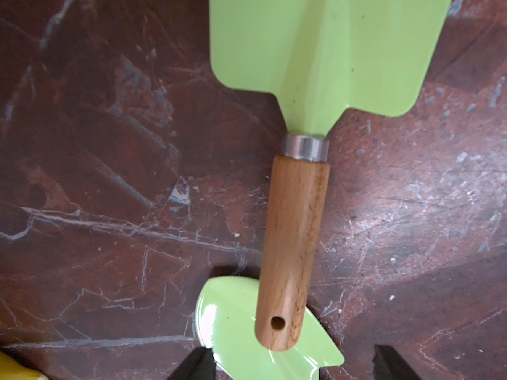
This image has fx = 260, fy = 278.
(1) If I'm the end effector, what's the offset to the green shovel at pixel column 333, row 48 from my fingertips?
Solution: 1.4 cm to the right; 9.6 cm up; 3.9 cm forward
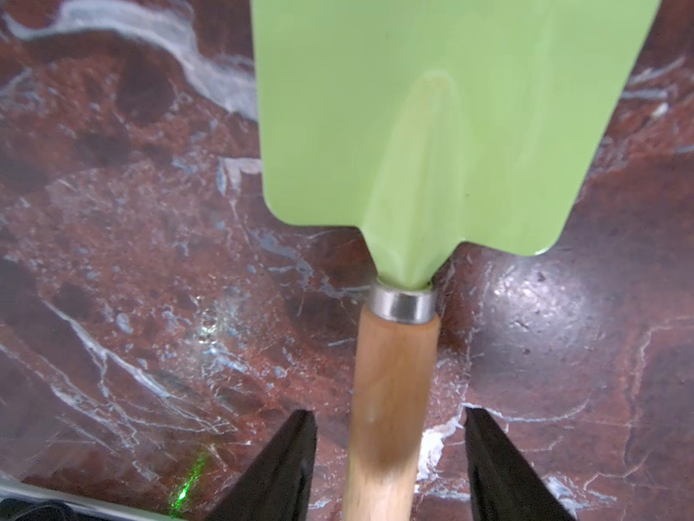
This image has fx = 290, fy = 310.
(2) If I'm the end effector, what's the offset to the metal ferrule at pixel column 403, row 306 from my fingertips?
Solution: 0.4 cm to the right; 4.6 cm up; 0.3 cm back
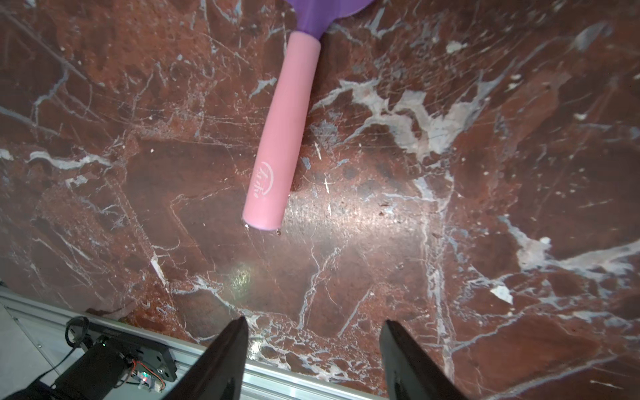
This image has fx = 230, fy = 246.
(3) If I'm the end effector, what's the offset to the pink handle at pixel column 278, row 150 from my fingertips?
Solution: 2.0 cm to the left; 5.5 cm up; 6.1 cm forward
